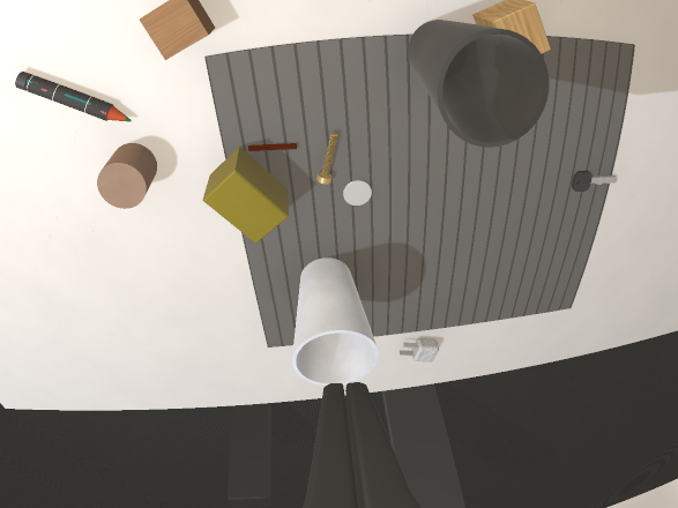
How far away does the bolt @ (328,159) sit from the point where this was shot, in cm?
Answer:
The depth is 33.6 cm.
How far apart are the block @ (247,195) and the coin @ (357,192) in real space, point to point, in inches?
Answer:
3.8 in
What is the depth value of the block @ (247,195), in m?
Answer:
It's 0.307 m away.
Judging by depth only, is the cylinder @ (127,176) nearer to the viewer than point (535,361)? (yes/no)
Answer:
Yes.
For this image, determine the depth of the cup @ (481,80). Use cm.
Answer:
28.4 cm or so.
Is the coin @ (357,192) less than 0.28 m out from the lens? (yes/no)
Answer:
No.
